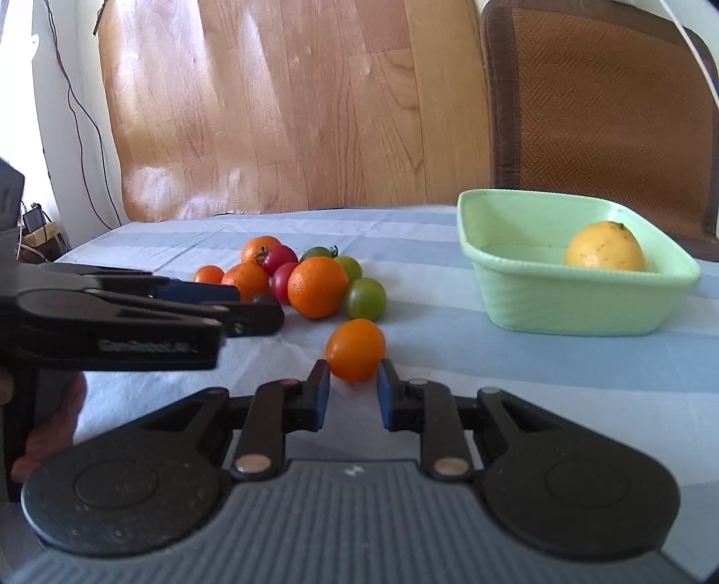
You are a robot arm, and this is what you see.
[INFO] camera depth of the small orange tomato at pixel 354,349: 5.8 in
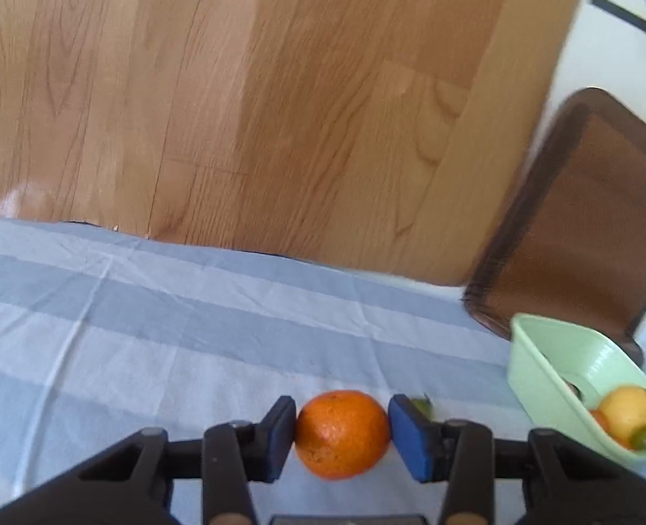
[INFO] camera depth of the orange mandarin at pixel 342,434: 4.9 in
